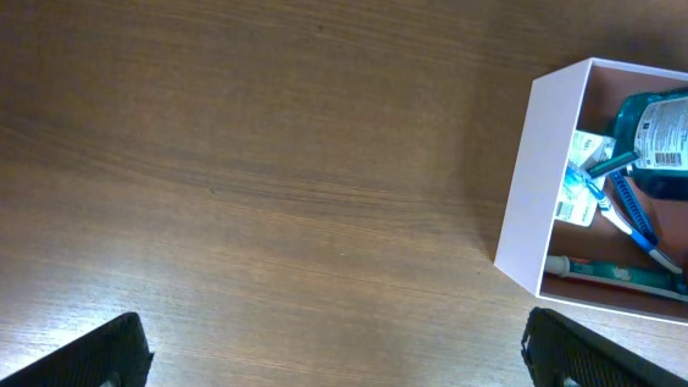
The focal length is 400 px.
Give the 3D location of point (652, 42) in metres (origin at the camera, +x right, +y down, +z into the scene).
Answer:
(0.302, -0.148, 0.385)

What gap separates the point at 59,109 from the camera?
1.308 feet

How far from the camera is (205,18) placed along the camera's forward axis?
1.276 ft

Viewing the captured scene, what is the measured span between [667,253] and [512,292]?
0.161 m

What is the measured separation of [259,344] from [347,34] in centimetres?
33.1

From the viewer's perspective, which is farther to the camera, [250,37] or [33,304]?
[33,304]

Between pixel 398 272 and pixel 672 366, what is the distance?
0.308m

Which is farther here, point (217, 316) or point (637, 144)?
point (217, 316)

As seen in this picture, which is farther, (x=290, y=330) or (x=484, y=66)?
(x=290, y=330)

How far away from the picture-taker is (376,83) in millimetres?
393

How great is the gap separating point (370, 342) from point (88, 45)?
0.418m

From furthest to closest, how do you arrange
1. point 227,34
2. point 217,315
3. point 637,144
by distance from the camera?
point 217,315 > point 227,34 > point 637,144

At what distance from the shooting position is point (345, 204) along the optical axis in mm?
404

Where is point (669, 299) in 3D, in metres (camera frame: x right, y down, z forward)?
(0.317, 0.104, 0.384)

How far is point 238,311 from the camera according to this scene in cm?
41.6

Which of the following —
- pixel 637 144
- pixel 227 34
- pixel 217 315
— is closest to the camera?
pixel 637 144

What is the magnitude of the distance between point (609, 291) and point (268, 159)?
0.355 m

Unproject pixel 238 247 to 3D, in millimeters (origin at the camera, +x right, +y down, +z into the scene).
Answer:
(-109, 56, 410)

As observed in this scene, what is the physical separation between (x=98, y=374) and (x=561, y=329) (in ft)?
0.306

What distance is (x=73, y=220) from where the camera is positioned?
16.10 inches

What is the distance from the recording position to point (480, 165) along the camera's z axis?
1.308ft

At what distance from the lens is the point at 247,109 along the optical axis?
0.396 metres

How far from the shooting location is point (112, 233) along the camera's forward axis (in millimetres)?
410
